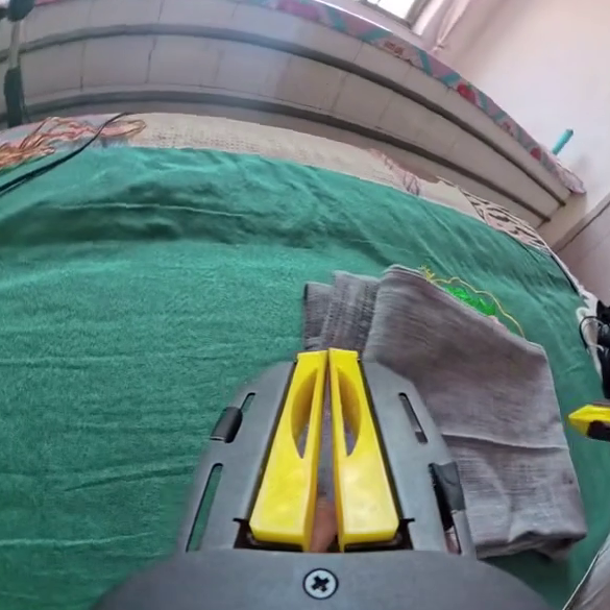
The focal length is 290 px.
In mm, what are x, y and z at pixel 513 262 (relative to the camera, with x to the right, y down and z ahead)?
(522, -129, 634)

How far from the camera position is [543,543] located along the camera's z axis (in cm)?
19.1

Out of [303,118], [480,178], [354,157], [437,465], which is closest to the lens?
[437,465]

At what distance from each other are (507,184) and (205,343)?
7.274ft

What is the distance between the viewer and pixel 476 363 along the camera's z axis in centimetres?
27.4

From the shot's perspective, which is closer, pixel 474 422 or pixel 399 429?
pixel 399 429

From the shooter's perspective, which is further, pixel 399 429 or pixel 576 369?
pixel 576 369

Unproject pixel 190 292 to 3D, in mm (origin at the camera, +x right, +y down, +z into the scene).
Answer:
(-114, -15, 284)

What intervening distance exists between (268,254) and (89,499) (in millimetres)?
311

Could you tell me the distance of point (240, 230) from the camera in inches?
14.55

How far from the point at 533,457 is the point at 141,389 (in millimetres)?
442

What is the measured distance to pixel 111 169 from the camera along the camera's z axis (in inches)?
13.59

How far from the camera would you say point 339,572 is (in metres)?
0.039

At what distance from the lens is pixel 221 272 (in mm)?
317

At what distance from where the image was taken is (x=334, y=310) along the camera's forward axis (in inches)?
10.11

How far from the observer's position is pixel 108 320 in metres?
0.237

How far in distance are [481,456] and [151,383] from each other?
1.052 feet

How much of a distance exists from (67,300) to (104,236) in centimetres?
9.8

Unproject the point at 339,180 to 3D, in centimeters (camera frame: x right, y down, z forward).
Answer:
(5.7, -22.0, 49.9)

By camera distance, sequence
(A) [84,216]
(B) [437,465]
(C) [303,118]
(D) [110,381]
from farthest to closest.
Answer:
(C) [303,118]
(A) [84,216]
(D) [110,381]
(B) [437,465]

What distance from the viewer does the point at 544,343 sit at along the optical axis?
47.4 cm

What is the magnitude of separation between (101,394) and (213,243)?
0.214 metres

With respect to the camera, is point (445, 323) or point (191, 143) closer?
point (445, 323)
